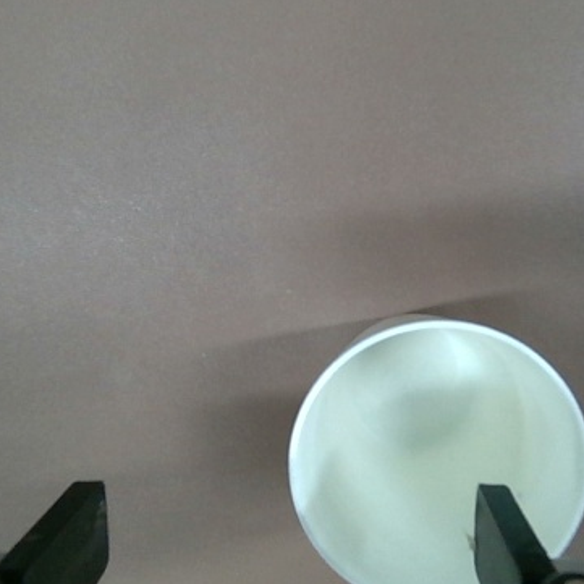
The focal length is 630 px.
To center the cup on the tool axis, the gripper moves 5.0 centimetres to the right and 0.7 centimetres up.
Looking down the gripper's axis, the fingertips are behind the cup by 7.7 centimetres.
